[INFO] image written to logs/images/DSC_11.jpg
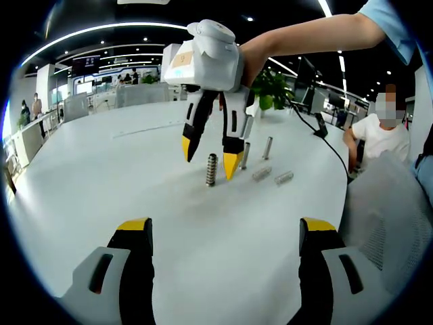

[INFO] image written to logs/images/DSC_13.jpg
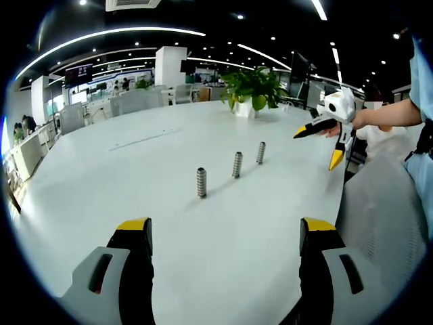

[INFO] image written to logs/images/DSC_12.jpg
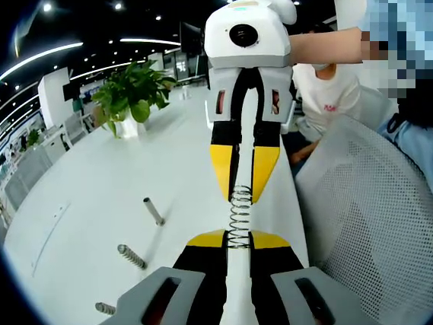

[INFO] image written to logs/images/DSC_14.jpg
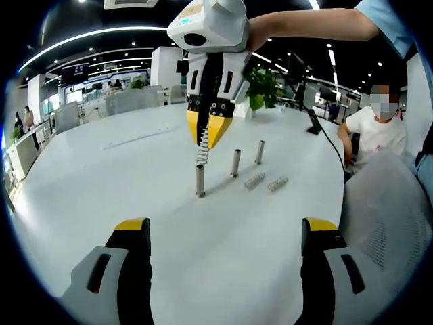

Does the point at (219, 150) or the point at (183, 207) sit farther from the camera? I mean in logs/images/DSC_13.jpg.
The point at (219, 150) lies farther out.
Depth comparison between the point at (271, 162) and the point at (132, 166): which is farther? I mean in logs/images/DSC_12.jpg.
The point at (132, 166) is the farther one.
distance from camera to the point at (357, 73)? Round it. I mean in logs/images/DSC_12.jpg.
It's roughly 18 inches from the lens.
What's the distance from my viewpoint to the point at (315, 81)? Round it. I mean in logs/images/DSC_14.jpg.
Somewhere near 181 inches.
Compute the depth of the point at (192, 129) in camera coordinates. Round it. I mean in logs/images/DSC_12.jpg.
That's 23 inches.
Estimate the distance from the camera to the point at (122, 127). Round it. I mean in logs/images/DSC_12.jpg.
I'd say 23 inches.
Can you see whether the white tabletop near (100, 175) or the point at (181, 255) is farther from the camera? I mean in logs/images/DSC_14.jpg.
The white tabletop near (100, 175) is farther.
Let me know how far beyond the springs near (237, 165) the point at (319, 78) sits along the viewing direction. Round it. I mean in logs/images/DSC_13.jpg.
Just about 164 inches.
